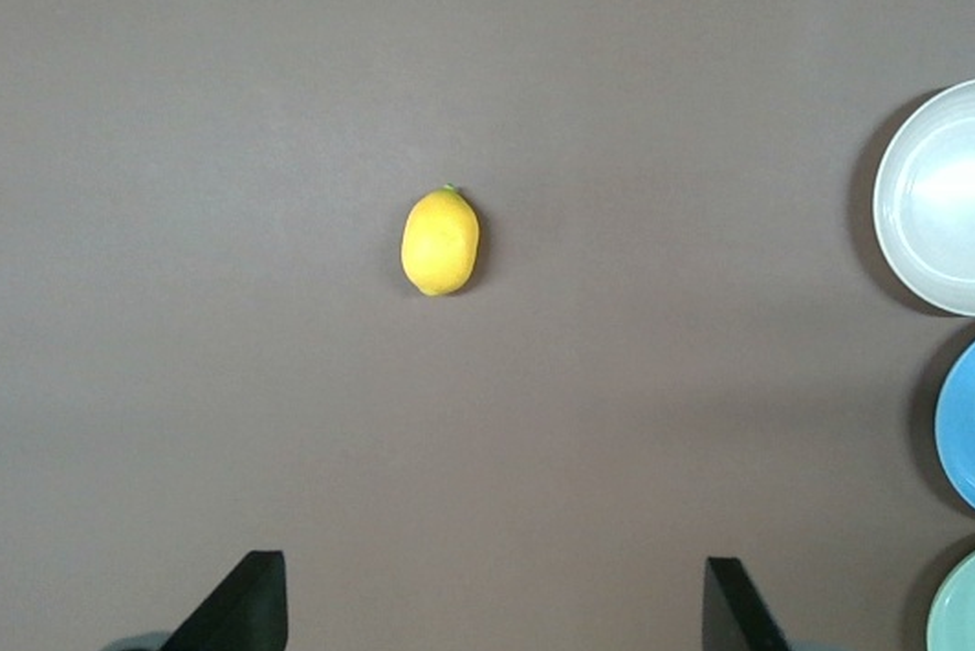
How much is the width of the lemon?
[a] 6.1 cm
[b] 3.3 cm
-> [a]
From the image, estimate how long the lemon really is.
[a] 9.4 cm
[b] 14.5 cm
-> [a]
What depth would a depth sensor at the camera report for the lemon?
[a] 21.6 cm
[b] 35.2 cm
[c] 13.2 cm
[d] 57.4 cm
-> [d]
